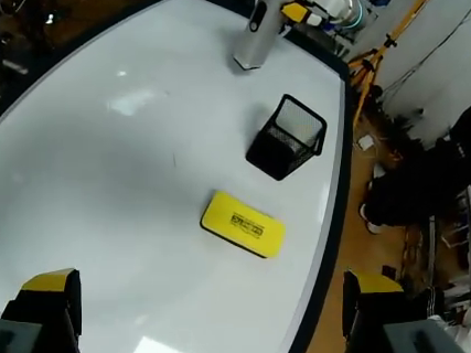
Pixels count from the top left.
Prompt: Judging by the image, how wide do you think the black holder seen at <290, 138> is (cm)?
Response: Around 7.6 cm.

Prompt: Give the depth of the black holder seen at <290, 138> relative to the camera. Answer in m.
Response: Around 0.291 m.

